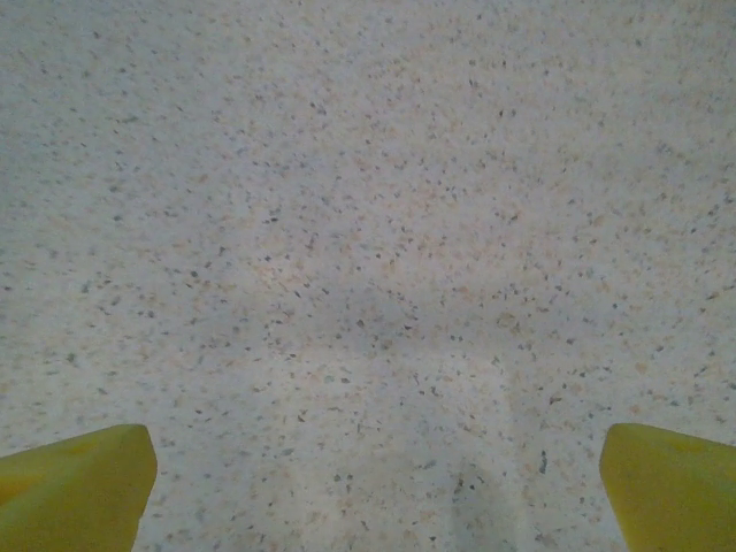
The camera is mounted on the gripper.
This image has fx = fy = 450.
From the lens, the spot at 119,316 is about 19.2 centimetres away.
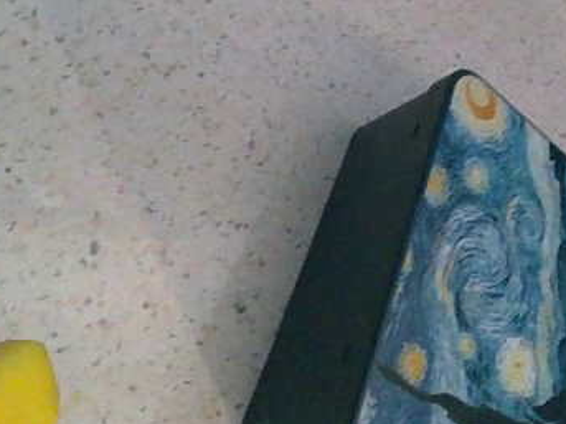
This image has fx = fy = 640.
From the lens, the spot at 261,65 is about 31.1 centimetres away.
